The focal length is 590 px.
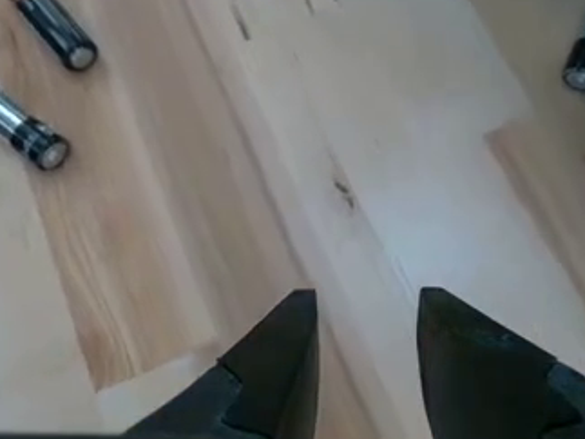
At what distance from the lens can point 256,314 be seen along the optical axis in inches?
7.64

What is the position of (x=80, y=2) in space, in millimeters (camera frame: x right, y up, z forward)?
(-83, 85, 232)

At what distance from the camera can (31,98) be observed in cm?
22.3

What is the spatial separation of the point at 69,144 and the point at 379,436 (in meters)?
0.15

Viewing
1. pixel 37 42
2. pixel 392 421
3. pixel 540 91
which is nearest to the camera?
pixel 392 421

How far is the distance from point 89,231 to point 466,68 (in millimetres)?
146

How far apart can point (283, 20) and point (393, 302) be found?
11.3 cm

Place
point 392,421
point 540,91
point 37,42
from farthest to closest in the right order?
1. point 37,42
2. point 540,91
3. point 392,421

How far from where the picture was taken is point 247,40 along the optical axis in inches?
8.70

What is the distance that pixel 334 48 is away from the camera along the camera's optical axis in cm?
21.7

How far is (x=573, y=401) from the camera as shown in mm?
63

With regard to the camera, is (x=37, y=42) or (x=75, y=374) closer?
(x=75, y=374)

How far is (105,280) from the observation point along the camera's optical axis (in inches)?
7.94

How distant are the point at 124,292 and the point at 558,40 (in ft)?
0.58

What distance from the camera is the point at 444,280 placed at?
7.52 inches

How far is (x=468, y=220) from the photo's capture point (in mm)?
195

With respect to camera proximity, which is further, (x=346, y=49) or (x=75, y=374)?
(x=346, y=49)

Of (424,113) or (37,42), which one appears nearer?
(424,113)

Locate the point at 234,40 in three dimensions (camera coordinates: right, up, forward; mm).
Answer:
(-22, 67, 221)

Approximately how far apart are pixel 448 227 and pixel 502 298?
29mm

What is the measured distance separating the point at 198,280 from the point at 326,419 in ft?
0.20

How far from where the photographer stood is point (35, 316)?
201 millimetres

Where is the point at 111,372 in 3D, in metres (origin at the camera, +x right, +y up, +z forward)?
(-0.059, -0.050, 0.193)
